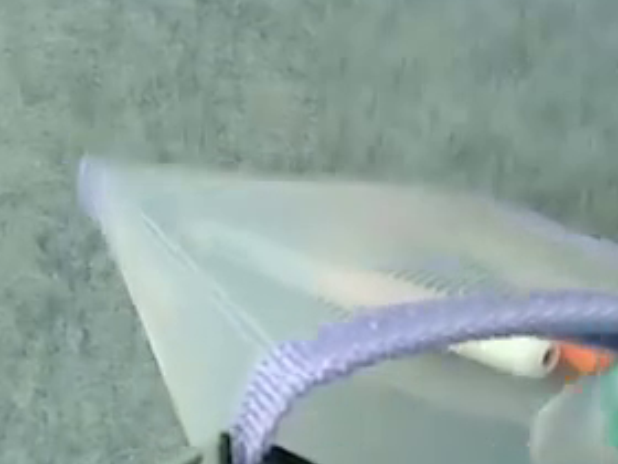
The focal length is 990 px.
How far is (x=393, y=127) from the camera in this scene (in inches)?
13.79

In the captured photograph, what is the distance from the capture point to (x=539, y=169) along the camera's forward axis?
34.9 cm

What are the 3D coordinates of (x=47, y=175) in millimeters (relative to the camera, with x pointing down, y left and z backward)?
(-18, 86, -331)

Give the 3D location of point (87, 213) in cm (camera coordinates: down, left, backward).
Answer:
(-0.6, 7.2, -32.7)

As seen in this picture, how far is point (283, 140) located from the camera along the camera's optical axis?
13.56 inches

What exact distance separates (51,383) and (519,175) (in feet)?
0.561

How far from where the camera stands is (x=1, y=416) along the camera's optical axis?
30.0 cm

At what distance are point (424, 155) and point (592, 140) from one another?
2.39 inches

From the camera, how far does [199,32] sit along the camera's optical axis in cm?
35.8

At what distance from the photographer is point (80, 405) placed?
303 millimetres

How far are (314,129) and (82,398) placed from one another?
12.0 cm

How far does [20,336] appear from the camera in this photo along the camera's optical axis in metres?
0.310

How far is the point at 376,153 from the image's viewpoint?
34.5 cm

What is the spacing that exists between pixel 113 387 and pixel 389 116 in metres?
0.133

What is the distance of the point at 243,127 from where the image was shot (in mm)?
345

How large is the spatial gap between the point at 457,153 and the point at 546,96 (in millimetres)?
41

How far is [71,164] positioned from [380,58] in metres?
0.115

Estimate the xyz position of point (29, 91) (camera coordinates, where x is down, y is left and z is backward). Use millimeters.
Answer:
(-47, 94, -343)

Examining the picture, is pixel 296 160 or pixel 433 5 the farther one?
pixel 433 5
